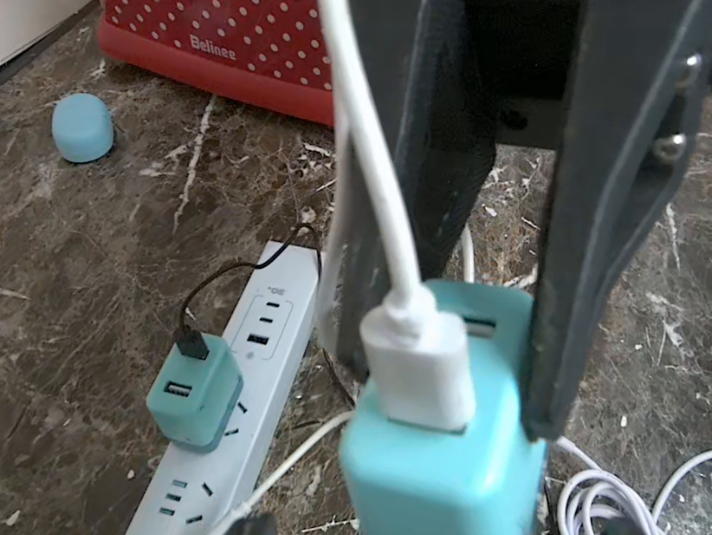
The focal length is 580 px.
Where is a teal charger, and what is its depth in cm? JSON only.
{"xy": [194, 391], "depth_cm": 27.4}
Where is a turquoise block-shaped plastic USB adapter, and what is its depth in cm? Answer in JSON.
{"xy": [443, 492], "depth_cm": 7.8}
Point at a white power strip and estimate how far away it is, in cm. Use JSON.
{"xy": [200, 485], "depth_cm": 29.3}
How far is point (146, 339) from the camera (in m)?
0.375
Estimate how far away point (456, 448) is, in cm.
8.1
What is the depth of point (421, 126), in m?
0.106
